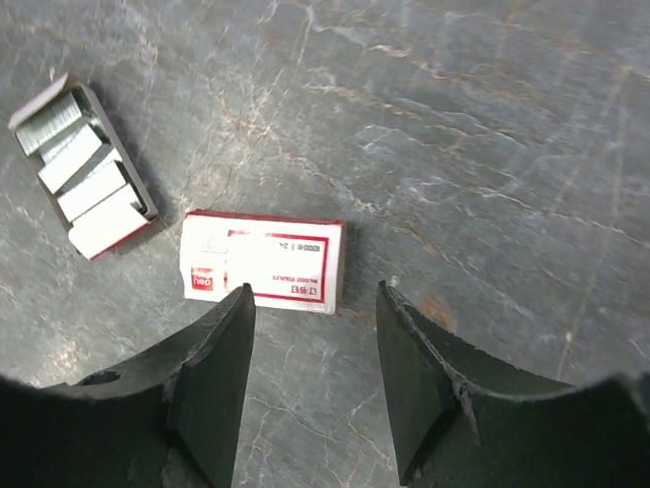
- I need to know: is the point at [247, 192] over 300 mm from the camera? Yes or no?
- No.
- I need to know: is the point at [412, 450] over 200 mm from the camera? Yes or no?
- No.
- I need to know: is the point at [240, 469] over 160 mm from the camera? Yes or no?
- Yes.
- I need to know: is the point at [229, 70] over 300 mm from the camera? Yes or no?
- No.
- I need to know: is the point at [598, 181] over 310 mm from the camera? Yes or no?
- No.
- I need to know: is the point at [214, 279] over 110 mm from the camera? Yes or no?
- Yes.
